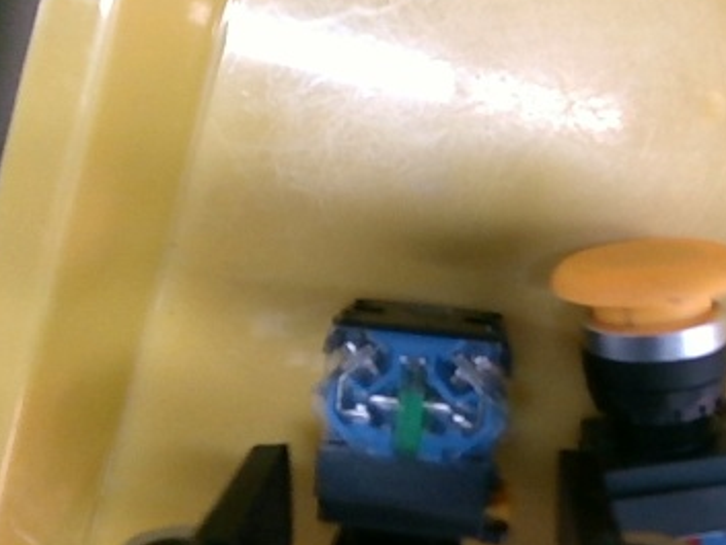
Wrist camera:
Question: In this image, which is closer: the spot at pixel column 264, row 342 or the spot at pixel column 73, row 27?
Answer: spot at pixel column 73, row 27

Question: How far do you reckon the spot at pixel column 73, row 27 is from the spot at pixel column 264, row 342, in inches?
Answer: 2.9

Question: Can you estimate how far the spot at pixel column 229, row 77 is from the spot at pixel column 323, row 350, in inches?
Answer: 2.5

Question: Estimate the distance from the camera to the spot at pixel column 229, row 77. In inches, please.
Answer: 6.9

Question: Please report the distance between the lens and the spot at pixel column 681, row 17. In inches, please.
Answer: 6.4

